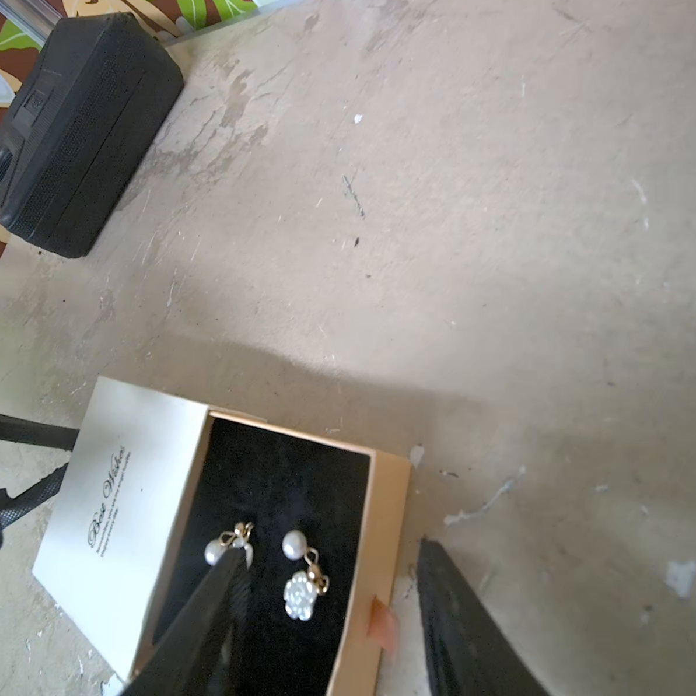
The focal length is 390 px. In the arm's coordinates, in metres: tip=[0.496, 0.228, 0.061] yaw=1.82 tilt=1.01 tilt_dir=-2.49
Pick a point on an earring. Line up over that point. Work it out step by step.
Earring: at (305, 585)
Spot straight below the gripper: (370, 564)
Error right in the image ≈ -0.023 m
Error up in the image ≈ -0.006 m
Image right, in the arm's axes = (cos(yaw), sin(yaw)) = (cos(1.82), sin(1.82)) = (-0.247, 0.969)
Image up, in the arm's axes = (-sin(yaw), cos(yaw)) = (-0.969, -0.247)
Move = error right × image right + error up × image up = -0.023 × (-0.247, 0.969) + (-0.006) × (-0.969, -0.247) = (0.011, -0.021) m
Goal = tip + move = (0.496, 0.228) + (0.011, -0.021) = (0.507, 0.207) m
Length of the move = √(0.011² + (-0.021)²) = 0.024 m
Lined up already (within 0.02 m)? 0.024 ≥ 0.02, so no
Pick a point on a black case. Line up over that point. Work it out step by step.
Black case: at (104, 84)
Spot straight below the gripper: (370, 564)
Error right in the image ≈ -0.202 m
Error up in the image ≈ 0.305 m
Image right, in the arm's axes = (cos(yaw), sin(yaw)) = (cos(1.82), sin(1.82)) = (-0.247, 0.969)
Image up, in the arm's axes = (-sin(yaw), cos(yaw)) = (-0.969, -0.247)
Move = error right × image right + error up × image up = -0.202 × (-0.247, 0.969) + 0.305 × (-0.969, -0.247) = (-0.246, -0.271) m
Goal = tip + move = (0.496, 0.228) + (-0.246, -0.271) = (0.250, -0.043) m
Length of the move = √((-0.246)² + (-0.271)²) = 0.366 m
Lined up already (within 0.02 m)? 0.366 ≥ 0.02, so no
